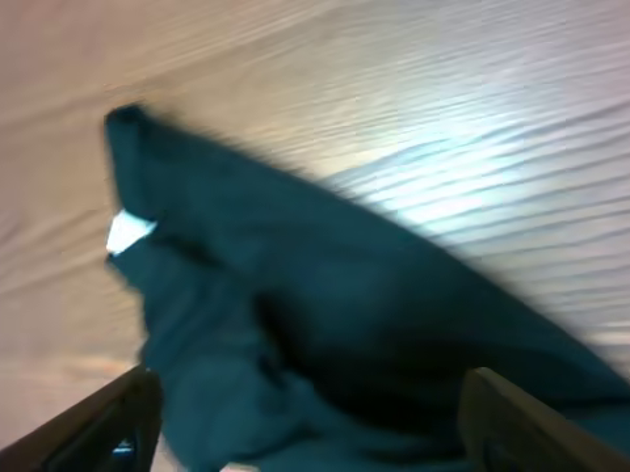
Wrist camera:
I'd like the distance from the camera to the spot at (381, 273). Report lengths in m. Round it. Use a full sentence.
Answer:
The spot at (381, 273) has a depth from the camera of 0.27 m.
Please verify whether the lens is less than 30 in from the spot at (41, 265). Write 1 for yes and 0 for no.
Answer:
1
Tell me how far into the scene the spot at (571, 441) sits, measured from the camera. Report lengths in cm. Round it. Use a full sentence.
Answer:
From where the picture was taken, the spot at (571, 441) is about 6 cm away.
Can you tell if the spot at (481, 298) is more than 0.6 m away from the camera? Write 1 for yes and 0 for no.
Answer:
0
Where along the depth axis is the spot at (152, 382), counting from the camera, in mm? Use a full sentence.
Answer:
Measured from the camera, the spot at (152, 382) is 92 mm away.
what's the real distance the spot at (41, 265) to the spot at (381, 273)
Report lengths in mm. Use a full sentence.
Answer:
The straight-line distance between the spot at (41, 265) and the spot at (381, 273) is 290 mm.
